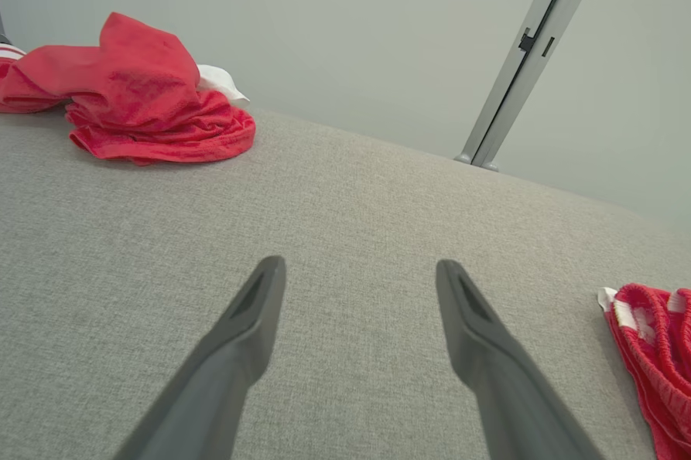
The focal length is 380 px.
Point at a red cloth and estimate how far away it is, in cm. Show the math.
Pixel: (144, 118)
Endpoints: (95, 155), (147, 26)
Apparent size = √((147 - 95)² + (155 - 26)²) = 139 px
Actual size ≈ 10.5 cm
Depth = focal length · actual size / apparent size = 380 · 10.5 / 139 = 28.7 cm
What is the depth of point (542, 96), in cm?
74.9
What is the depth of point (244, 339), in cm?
7.7
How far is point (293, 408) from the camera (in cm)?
19.2
